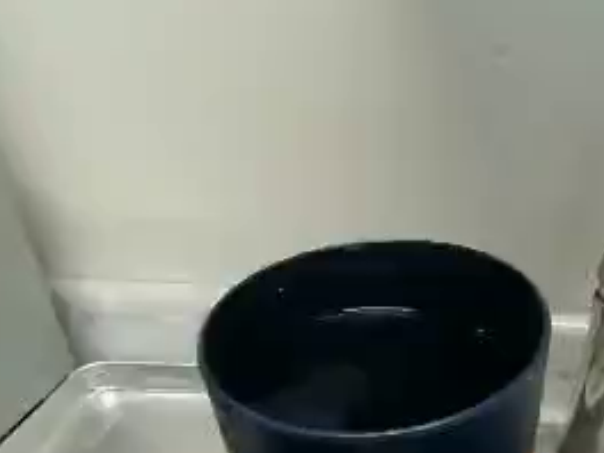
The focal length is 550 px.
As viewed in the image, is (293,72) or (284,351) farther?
(293,72)

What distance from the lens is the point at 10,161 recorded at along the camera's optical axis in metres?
0.555

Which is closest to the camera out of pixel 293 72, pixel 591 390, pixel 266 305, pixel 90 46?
pixel 266 305

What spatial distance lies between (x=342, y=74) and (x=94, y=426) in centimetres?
37.8

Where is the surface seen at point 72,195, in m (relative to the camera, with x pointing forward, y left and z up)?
(0.550, 0.203, 0.022)

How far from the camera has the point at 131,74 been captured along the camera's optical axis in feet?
1.642

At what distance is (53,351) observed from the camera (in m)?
0.540

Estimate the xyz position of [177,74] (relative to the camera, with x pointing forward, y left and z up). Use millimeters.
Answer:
(491, 93, 113)

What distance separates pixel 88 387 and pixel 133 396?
0.043 m

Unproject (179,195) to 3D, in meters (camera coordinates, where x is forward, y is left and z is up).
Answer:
(0.526, 0.105, 0.023)

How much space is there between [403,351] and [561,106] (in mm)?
337

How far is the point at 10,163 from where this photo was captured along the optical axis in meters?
0.556

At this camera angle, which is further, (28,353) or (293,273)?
(28,353)

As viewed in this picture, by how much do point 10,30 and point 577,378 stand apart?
0.535 m

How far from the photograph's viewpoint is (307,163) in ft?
1.596

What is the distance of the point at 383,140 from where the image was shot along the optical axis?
46.4 centimetres

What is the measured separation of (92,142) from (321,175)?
19.8 cm

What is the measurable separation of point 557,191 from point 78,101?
0.399 meters

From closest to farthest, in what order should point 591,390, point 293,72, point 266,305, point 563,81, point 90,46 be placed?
point 266,305
point 591,390
point 563,81
point 293,72
point 90,46

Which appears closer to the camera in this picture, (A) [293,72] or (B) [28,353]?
(A) [293,72]

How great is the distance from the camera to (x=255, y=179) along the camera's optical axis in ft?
1.651

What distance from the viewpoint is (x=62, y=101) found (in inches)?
20.62

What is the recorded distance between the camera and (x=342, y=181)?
19.05 inches
